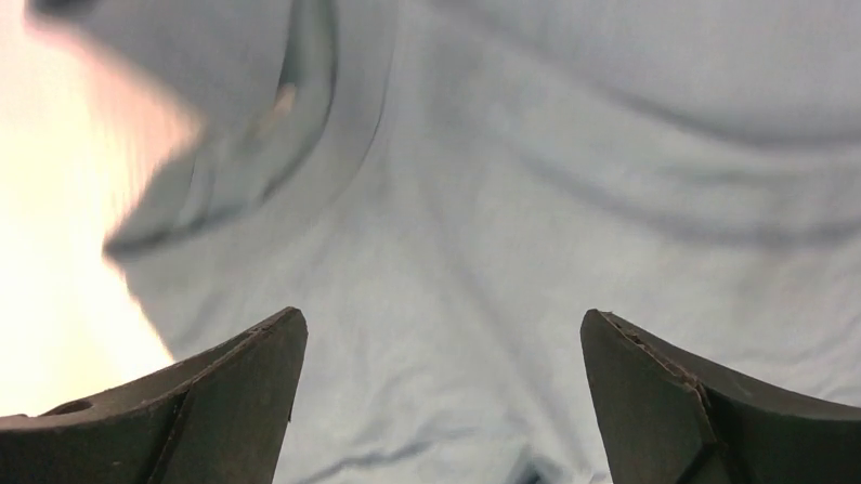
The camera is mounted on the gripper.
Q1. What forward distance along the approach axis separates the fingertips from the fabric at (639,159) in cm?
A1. Along where the gripper points, the separation between its tips and the fabric at (639,159) is 12.9 cm.

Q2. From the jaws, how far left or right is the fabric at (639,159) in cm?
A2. The TCP must translate sideways to align with the fabric at (639,159), by 10.5 cm right.

